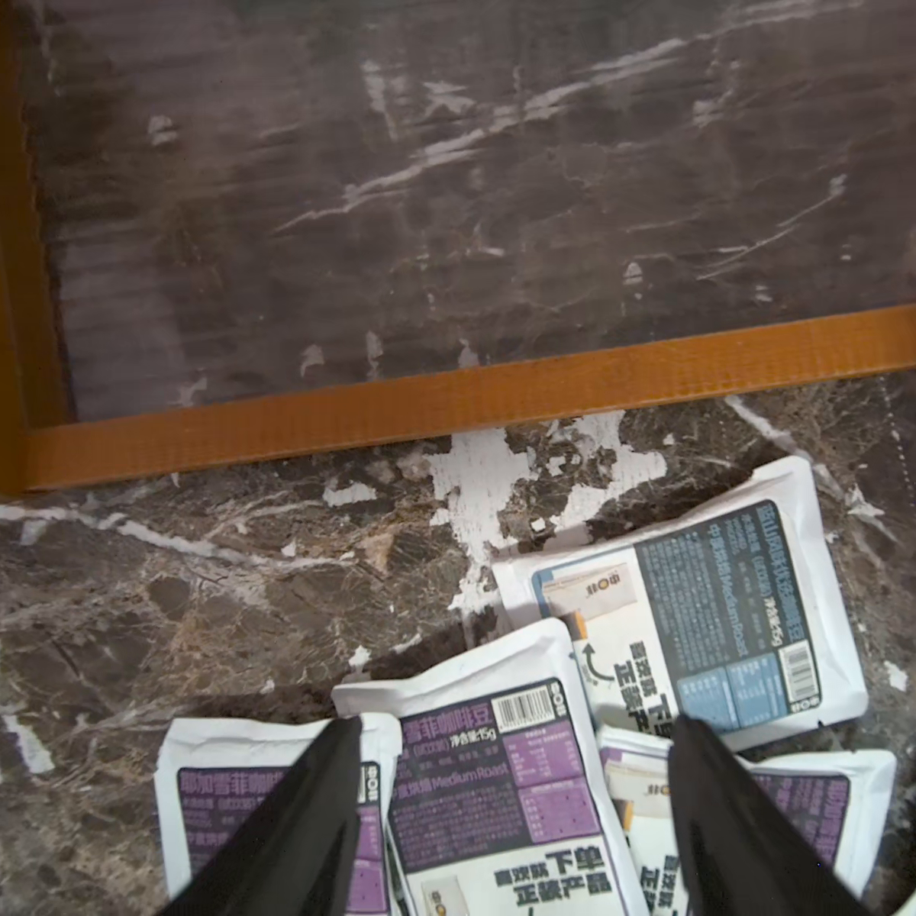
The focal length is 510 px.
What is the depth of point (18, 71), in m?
0.20
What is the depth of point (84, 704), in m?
0.21
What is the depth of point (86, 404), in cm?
20.0
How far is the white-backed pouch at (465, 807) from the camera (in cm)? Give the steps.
Physical size ≈ 8.5 cm
Edge pixels: (389, 832), (600, 766)
Size in pixels = sqrt((600 - 389)^2 + (832 - 766)^2) = 221 px
Depth = focal length * physical size / size in pixels = 510 * 8.5 / 221 = 19.6 cm
